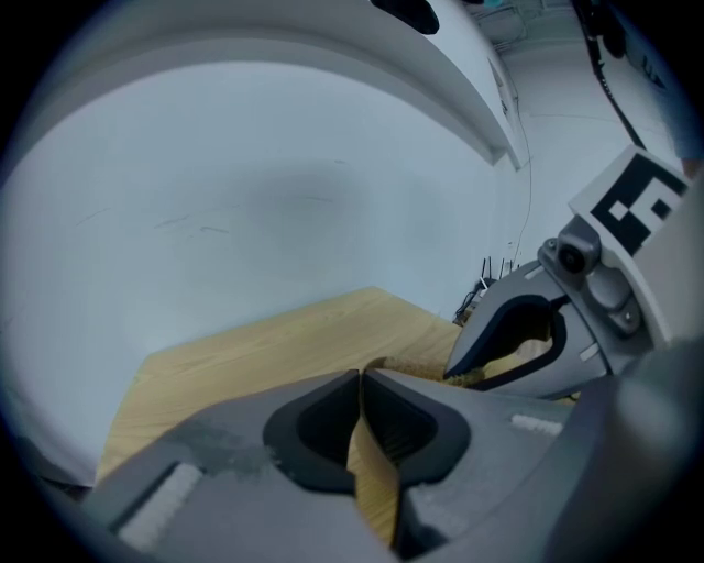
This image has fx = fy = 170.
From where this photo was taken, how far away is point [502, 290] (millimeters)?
roughly 101 millimeters

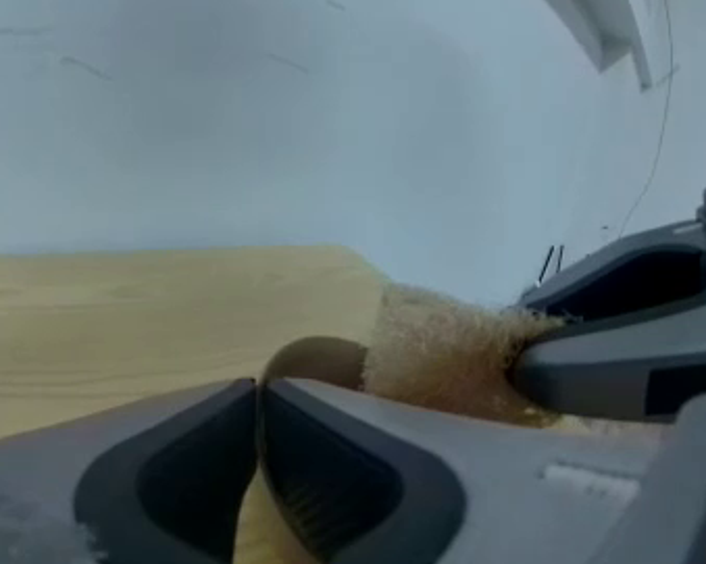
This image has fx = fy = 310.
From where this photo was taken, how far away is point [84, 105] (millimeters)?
roughly 182 millimeters

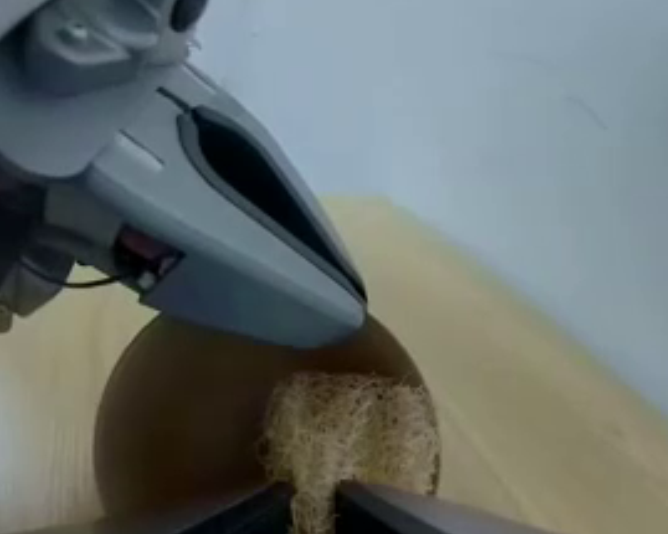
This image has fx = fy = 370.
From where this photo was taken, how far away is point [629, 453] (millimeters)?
roughly 212 millimeters

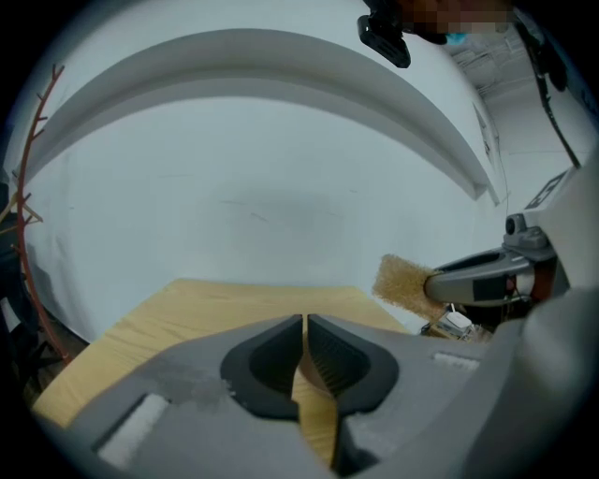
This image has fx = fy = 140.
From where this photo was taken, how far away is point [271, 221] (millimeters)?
roughly 373 millimeters

